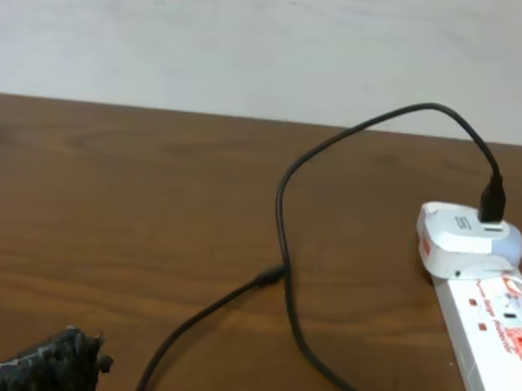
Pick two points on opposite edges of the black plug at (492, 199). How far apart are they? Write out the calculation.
Actual size ≈ 3.6 cm
Opposite edges: (489, 221), (497, 173)
Size in the image = √((497 - 489)² + (221 - 173)²) = 49 px
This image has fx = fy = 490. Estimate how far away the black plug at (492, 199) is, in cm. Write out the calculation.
Depth = focal length · actual size / size in the image = 490 · 3.6 / 49 = 36.0 cm
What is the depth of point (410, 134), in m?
0.63
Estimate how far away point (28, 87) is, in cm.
59.0
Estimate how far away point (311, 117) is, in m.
0.62
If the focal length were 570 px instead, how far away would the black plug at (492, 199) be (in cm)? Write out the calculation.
Depth = focal length · actual size / size in the image = 570 · 3.6 / 49 = 41.9 cm
